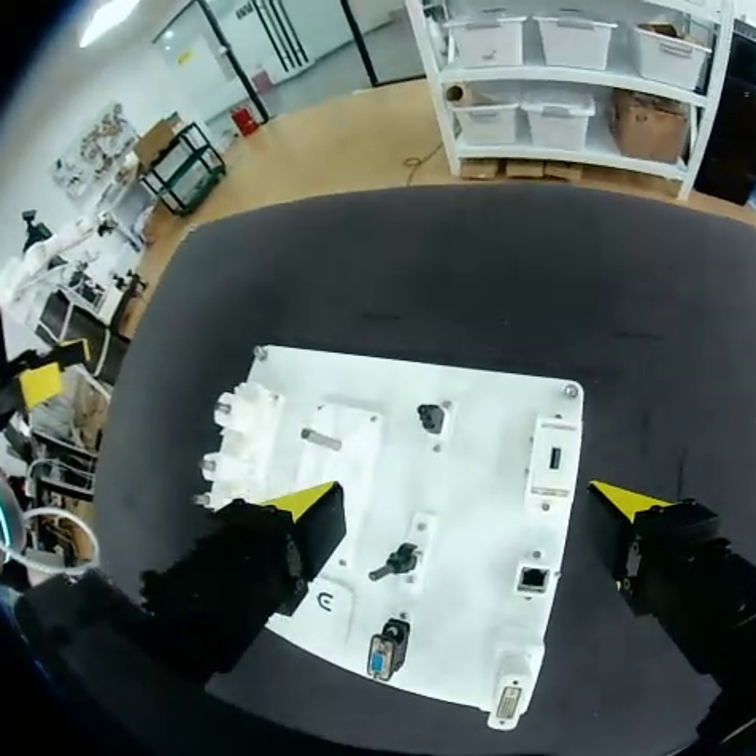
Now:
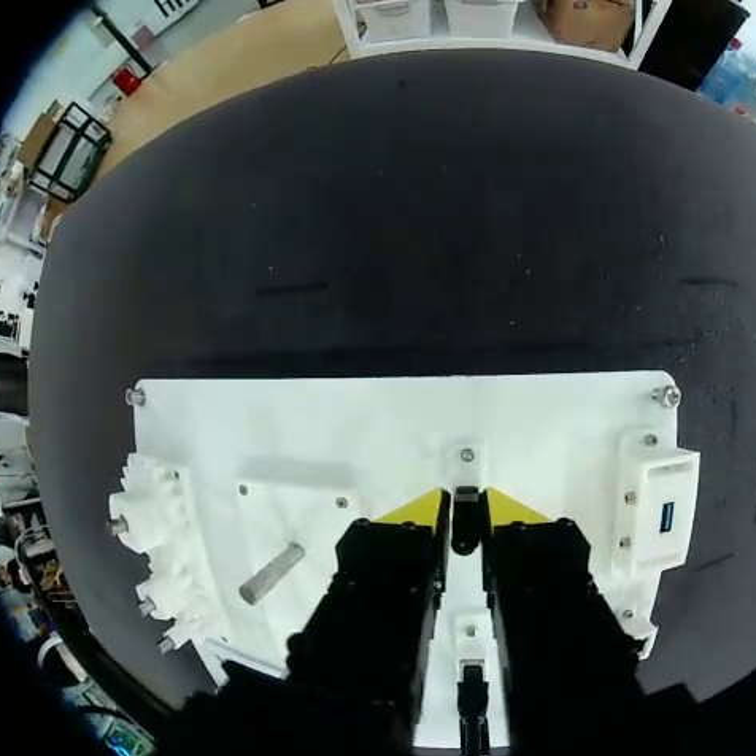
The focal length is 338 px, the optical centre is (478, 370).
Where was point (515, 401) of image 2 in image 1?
[479, 383]
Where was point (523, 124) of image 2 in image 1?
[522, 239]
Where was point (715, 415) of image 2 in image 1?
[624, 421]
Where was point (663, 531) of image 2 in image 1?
[552, 468]
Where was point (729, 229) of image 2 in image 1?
[661, 301]
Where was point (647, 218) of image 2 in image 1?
[588, 295]
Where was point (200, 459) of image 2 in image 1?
[295, 391]
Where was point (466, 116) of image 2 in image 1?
[490, 233]
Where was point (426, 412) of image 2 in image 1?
[432, 381]
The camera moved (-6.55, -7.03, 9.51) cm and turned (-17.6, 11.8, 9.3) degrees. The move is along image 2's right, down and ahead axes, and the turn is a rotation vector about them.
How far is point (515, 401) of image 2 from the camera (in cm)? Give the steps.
Same point in image 1: (479, 383)
Lens distortion: small
Corrected for the turn = (479, 383) rotated by (17.6, -11.8, -9.3) degrees = (400, 282)
Shift in y = 282 - 401 = -119 px
Pixels from centre = 282 - 370 = -88 px
Depth = (focal length * move down - pixels from centre * move ahead) / shift = (338 * (-7.03) - (-88) * 9.51) / (-119) = (-2376.14 - (-836.88)) / (-119) = -1539.26 / (-119) = 12.9 cm
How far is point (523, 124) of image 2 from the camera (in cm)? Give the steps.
Same point in image 1: (522, 239)
Lens distortion: too large to triangulate
Estimated depth ≈ 14.5 cm
